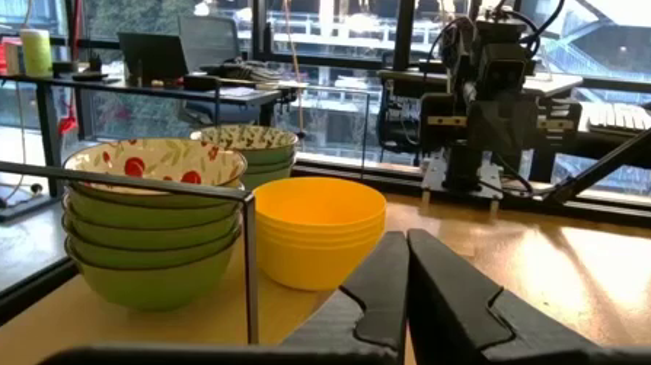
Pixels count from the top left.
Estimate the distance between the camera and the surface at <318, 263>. about 37.7 centimetres
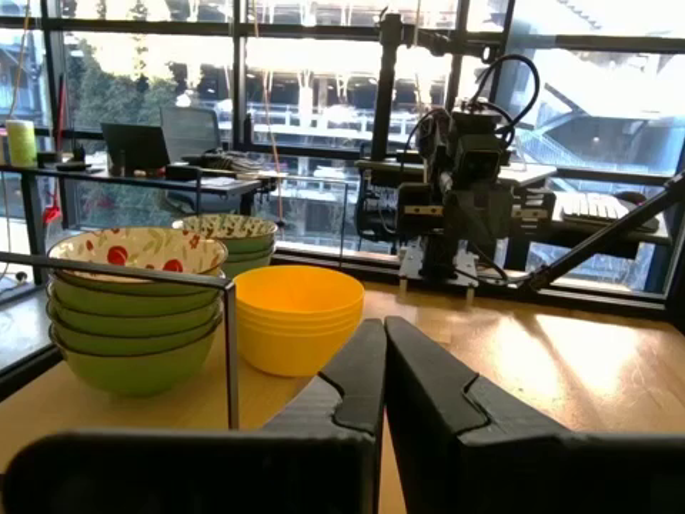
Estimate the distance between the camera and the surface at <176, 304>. about 30.3 centimetres
